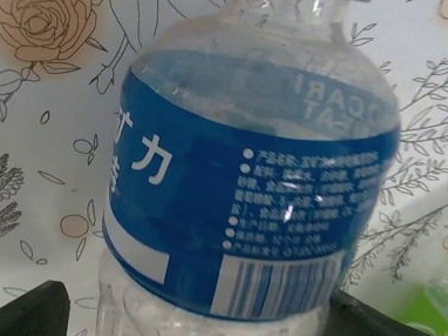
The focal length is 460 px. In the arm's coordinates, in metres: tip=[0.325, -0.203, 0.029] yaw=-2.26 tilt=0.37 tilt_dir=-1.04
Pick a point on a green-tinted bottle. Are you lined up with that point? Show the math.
Green-tinted bottle: at (438, 310)
Where the gripper would land: (183, 259)
Gap right in the image ≈ 0.099 m
Gap up in the image ≈ -0.026 m
Image right, in the arm's axes = (cos(yaw), sin(yaw)) = (cos(-2.26), sin(-2.26)) = (-0.636, -0.772)
Image up, in the arm's axes = (-sin(yaw), cos(yaw)) = (0.772, -0.636)
Move = gap right · image right + gap up · image up = 0.099 · (-0.636, -0.772) + (-0.026) · (0.772, -0.636) = (-0.083, -0.060) m
Target = tip + move = (0.325, -0.203) + (-0.083, -0.060) = (0.242, -0.263) m
Distance to move = √((-0.083)² + (-0.060)²) = 0.102 m
Lined up (within 0.02 m)? 0.102 ≥ 0.02, so no
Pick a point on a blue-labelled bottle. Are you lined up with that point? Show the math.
Blue-labelled bottle: at (250, 212)
Where the gripper would land: (183, 259)
Gap right in the image ≈ 0.006 m
Gap up in the image ≈ 0.051 m
Image right, in the arm's axes = (cos(yaw), sin(yaw)) = (cos(-2.26), sin(-2.26)) = (-0.636, -0.772)
Image up, in the arm's axes = (-sin(yaw), cos(yaw)) = (0.772, -0.636)
Move = gap right · image right + gap up · image up = 0.006 · (-0.636, -0.772) + 0.051 · (0.772, -0.636) = (0.036, -0.037) m
Target = tip + move = (0.325, -0.203) + (0.036, -0.037) = (0.361, -0.240) m
Distance to move = √(0.036² + (-0.037)²) = 0.052 m
Lined up (within 0.02 m)? 0.052 ≥ 0.02, so no
